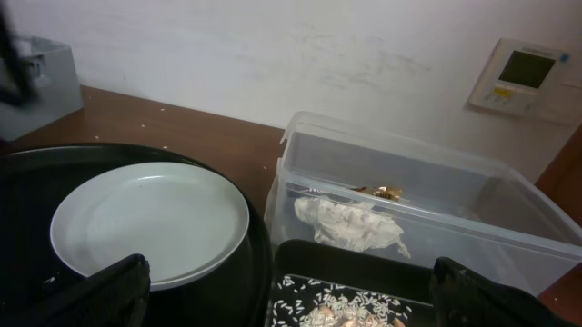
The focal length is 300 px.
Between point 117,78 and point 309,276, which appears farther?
point 117,78

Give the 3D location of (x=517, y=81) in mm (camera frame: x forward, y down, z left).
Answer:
(559, -156, -440)

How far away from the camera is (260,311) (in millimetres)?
241

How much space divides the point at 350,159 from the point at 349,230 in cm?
16.2

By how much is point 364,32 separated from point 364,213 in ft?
1.268

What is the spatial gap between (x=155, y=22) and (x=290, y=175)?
0.462m

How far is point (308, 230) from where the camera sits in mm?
337

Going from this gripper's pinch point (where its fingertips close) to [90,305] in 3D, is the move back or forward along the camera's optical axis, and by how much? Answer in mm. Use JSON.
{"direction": "back", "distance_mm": 27}

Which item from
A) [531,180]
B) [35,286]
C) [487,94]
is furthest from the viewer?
[531,180]

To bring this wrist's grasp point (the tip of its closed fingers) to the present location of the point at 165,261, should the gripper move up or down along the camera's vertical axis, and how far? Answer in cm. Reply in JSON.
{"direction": "down", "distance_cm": 5.9}

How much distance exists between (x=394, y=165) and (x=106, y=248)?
0.384 m

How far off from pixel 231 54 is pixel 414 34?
0.341 metres

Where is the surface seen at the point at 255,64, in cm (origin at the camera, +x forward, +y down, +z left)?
(57.5, -19.0, 6.3)

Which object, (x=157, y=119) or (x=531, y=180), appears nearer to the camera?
(x=157, y=119)

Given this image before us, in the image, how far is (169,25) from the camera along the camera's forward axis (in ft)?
1.803

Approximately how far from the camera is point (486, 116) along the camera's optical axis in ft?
1.965

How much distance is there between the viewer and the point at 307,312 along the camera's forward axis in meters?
0.271

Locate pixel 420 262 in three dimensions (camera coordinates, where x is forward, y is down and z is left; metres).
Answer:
(0.321, 0.109, -0.145)

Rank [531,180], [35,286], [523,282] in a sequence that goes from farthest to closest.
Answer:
[531,180]
[523,282]
[35,286]

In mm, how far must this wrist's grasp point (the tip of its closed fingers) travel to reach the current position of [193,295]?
201

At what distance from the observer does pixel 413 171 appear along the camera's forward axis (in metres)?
0.452

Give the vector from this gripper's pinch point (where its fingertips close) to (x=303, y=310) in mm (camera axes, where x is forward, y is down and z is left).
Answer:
(178, 102, -14)

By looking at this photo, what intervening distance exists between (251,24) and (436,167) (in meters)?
0.403

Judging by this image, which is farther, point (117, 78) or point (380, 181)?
point (117, 78)

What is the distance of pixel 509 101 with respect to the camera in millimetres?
579

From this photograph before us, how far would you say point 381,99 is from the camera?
1.952ft

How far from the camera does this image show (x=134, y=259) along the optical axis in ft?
0.288
